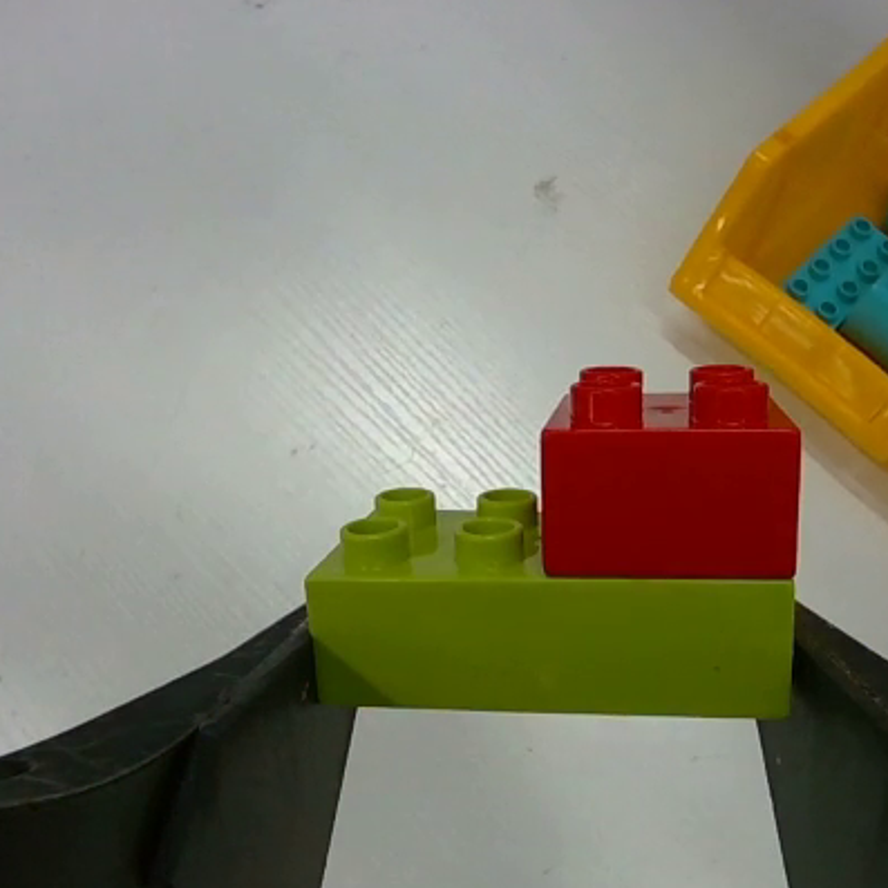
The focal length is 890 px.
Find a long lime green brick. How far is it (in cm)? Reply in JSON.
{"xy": [437, 611], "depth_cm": 11.5}
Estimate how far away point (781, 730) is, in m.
0.124
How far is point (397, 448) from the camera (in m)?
0.376
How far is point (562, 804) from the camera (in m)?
0.327
